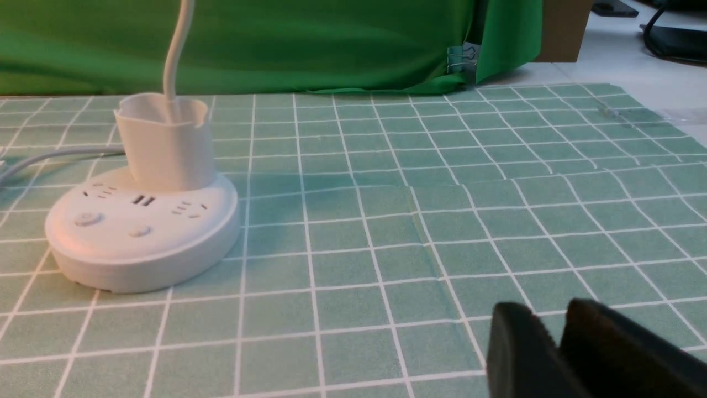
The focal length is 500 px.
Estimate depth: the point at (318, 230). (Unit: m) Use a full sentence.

In this image, the depth of the point at (318, 230) is roughly 0.401 meters.

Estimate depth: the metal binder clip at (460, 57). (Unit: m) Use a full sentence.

In this image, the depth of the metal binder clip at (460, 57) is roughly 0.623 meters.

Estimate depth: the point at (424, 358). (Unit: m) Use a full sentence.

In this image, the depth of the point at (424, 358) is roughly 0.303 meters.

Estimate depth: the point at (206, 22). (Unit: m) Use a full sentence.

In this image, the depth of the point at (206, 22) is roughly 0.569 meters.

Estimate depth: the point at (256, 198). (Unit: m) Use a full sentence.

In this image, the depth of the point at (256, 198) is roughly 0.434 meters.

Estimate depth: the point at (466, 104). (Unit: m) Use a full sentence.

In this image, the depth of the point at (466, 104) is roughly 0.613 meters.

